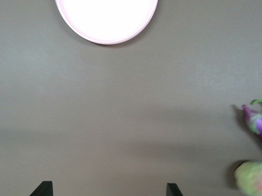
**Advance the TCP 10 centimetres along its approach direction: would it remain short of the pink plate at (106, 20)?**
yes

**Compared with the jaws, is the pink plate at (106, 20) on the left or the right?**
left

